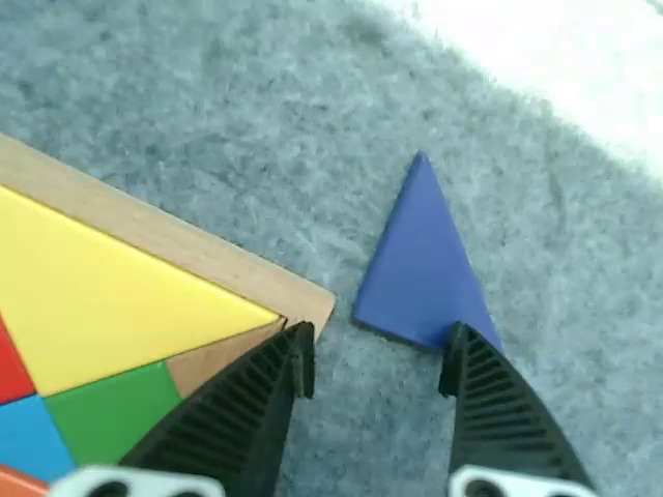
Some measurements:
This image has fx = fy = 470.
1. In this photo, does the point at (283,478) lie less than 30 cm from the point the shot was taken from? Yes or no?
Yes.
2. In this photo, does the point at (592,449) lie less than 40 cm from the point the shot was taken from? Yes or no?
Yes.
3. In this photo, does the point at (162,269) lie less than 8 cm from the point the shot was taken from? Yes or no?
No.
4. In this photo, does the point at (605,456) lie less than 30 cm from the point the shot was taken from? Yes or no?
Yes.
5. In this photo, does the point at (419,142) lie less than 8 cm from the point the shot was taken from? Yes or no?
No.
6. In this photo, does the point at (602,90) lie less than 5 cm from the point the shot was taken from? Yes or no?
No.
